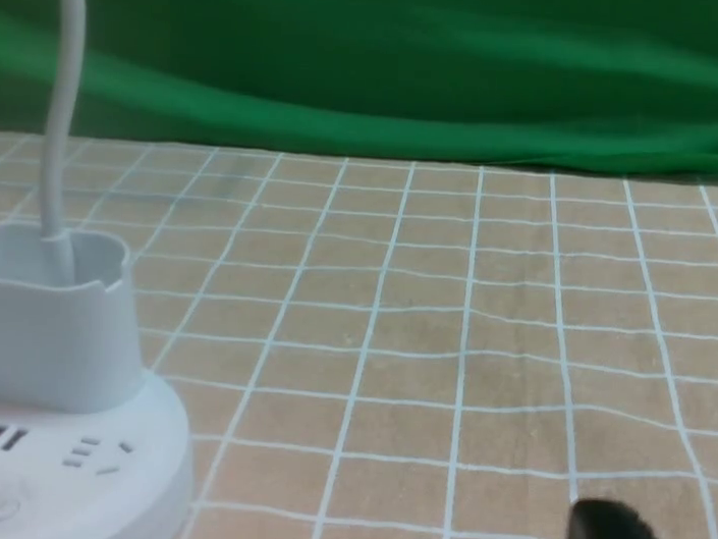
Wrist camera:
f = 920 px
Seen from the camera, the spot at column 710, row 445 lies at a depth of 387 millimetres.
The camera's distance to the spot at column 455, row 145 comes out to 658 millimetres.
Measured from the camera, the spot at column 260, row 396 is 410 millimetres away.
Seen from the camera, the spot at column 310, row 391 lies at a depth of 414 millimetres.
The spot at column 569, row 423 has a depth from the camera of 398 millimetres.
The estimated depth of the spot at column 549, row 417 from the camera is 402 millimetres.
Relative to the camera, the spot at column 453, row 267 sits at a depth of 522 millimetres.
